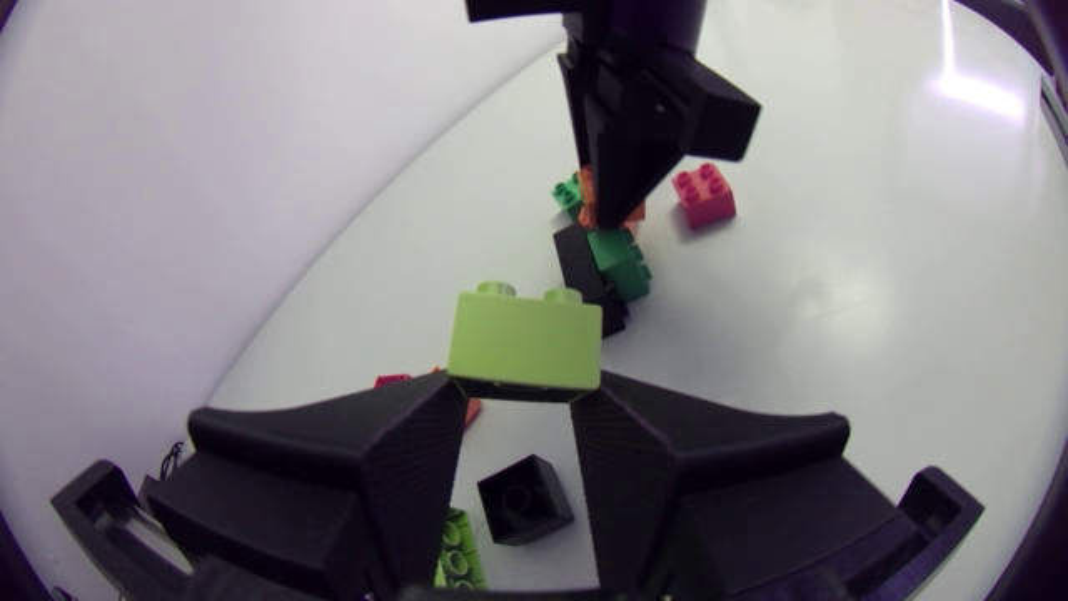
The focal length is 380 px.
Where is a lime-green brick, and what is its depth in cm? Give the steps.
Position in the image: (526, 341)
Edges: (454, 328), (600, 343)
Size in the image = √((600 - 454)² + (343 - 328)²) = 147 px
Real size ≈ 3.3 cm
Depth = focal length · real size / size in the image = 380 · 3.3 / 147 = 8.5 cm
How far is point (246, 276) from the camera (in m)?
0.52
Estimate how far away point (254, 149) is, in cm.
47.6
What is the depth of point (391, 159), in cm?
61.8
